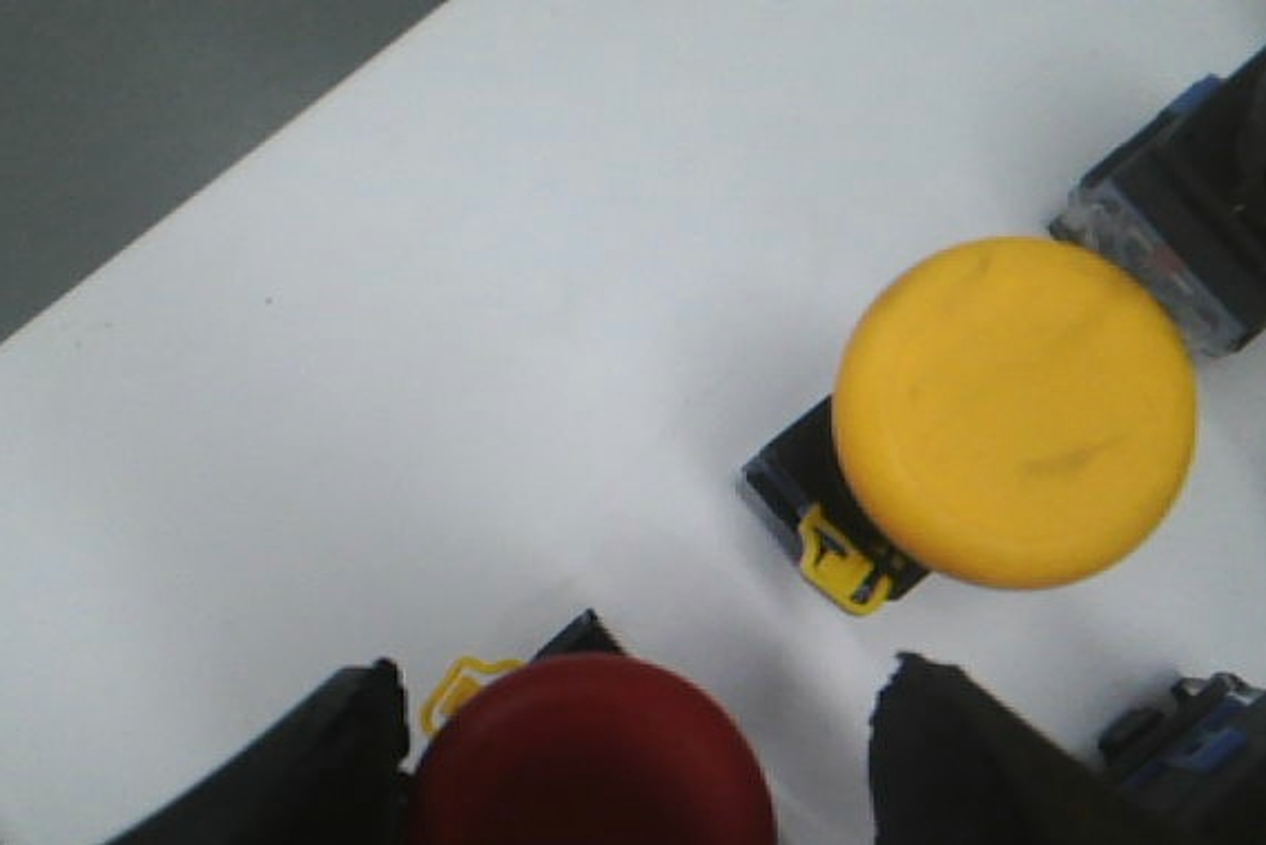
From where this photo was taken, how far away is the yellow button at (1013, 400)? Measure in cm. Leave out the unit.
11.6
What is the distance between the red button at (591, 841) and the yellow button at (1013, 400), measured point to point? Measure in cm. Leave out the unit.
6.3
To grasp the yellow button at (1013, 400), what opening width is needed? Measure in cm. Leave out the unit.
3.8
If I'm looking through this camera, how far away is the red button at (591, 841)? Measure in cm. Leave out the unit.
11.0
